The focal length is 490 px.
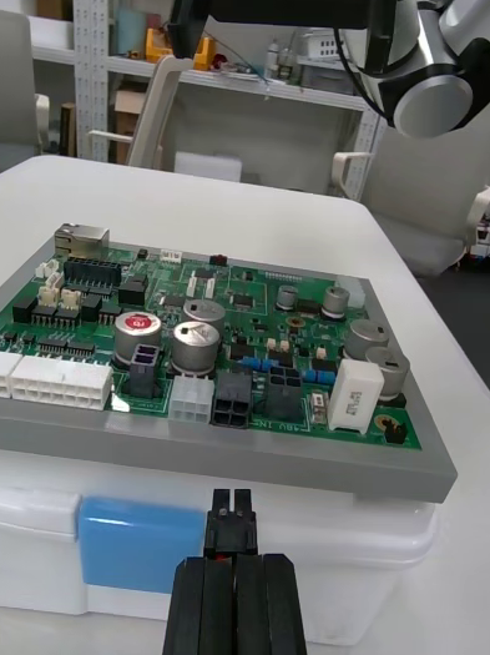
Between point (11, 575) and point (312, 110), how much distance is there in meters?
3.01

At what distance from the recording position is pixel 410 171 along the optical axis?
1916mm

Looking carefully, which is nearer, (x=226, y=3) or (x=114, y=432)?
(x=114, y=432)

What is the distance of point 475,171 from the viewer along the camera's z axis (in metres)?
1.77

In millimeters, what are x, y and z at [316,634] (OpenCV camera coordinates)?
(37, 161, 247)

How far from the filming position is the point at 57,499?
188 mm

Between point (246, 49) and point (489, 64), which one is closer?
point (489, 64)

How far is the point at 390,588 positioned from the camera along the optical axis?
22.2 cm

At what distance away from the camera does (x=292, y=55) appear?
2733 mm

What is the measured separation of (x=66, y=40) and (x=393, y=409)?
9.884 feet

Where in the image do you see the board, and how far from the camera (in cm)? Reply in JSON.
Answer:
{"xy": [205, 315], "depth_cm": 20.0}

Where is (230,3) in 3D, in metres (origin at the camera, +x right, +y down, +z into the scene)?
(-0.009, -0.190, 0.293)

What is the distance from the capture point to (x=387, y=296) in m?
0.68

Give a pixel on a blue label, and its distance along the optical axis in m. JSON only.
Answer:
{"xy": [141, 540], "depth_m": 0.188}

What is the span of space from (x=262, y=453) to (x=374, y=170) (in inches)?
80.73

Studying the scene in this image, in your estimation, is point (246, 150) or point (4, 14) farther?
point (246, 150)

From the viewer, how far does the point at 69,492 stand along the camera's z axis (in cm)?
19.0

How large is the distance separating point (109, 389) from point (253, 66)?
3066 millimetres

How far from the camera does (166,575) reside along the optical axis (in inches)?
7.72

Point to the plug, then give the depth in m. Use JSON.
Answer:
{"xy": [231, 530], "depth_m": 0.115}
